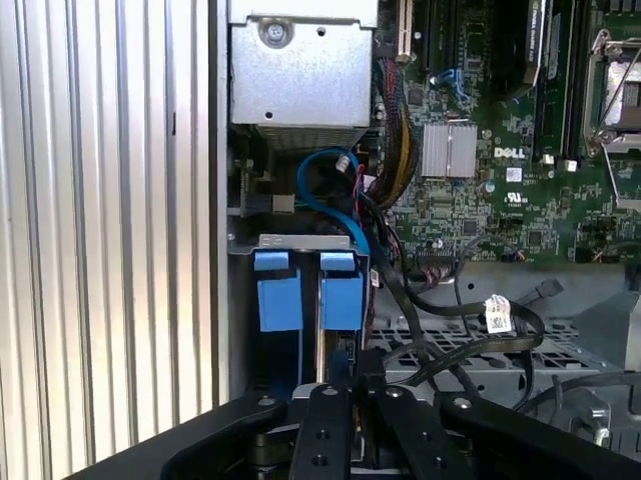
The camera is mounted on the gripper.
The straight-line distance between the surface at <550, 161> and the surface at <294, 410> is 29.5 cm.
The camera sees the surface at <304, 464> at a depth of 7.8 cm.
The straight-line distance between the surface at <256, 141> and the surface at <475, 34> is 21.9 cm.
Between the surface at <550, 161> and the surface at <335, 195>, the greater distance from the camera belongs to the surface at <550, 161>.
